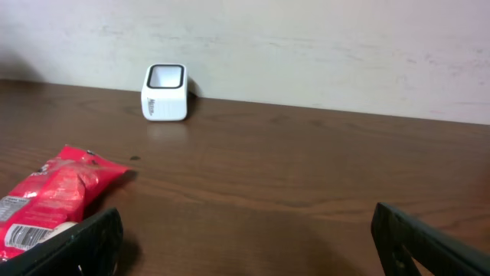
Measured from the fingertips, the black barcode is 0.256 metres away.
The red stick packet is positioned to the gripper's left.
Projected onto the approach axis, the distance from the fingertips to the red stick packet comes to 0.138 metres.
